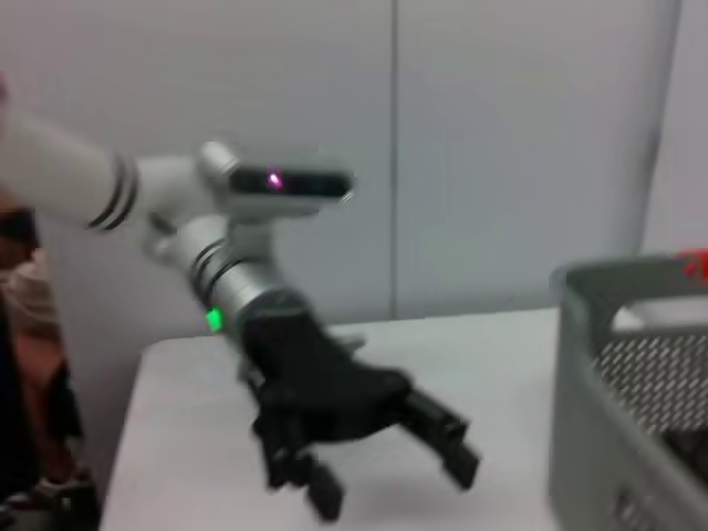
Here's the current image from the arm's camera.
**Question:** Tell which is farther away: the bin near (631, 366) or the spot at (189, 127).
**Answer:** the spot at (189, 127)

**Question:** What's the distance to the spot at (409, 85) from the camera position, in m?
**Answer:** 0.726m

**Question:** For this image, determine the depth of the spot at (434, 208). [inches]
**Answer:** 31.5in

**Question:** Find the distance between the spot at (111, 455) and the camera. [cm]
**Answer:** 85.1cm

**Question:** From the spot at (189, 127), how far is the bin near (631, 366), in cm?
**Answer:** 48.1cm

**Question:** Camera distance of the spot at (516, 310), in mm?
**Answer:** 882mm

